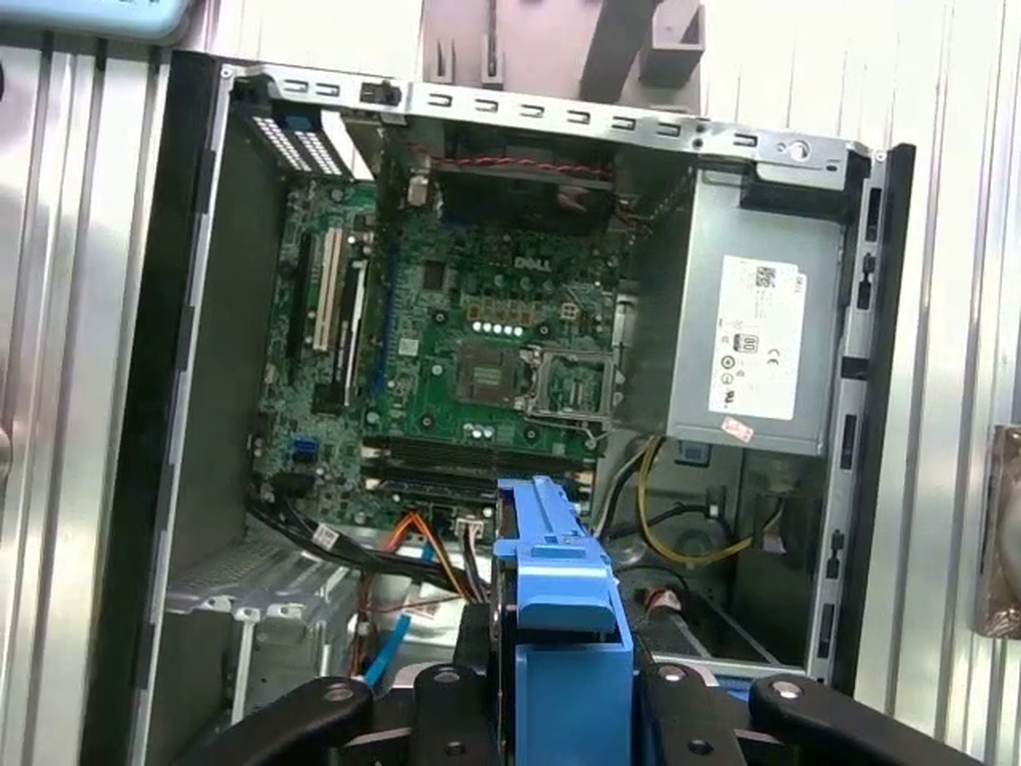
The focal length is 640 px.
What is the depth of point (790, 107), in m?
0.48
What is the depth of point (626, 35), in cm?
39.2
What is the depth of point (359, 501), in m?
0.45
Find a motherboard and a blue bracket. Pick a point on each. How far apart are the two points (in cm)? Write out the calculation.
Motherboard: at (441, 363), depth ≈ 45.2 cm
Blue bracket: at (576, 655), depth ≈ 11.6 cm
Difference in the image plane ≈ 9.0 cm
Depth difference = 45.2 − 11.6 = 33.6 cm
Total distance = √(difference in the image plane² + depth difference²) = √(9.0² + 33.6²) = 34.8 cm
